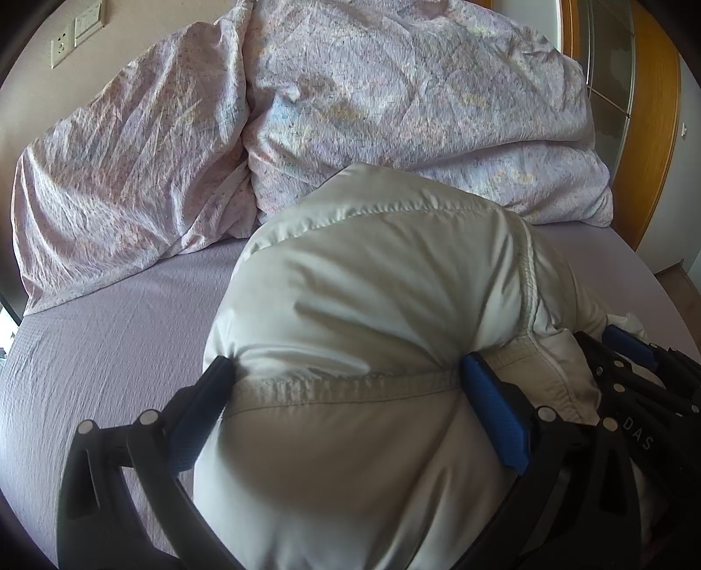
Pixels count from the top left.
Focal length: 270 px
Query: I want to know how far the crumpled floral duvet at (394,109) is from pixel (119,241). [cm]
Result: 36.7
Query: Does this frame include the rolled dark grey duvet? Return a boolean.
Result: False
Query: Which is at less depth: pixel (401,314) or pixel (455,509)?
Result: pixel (455,509)
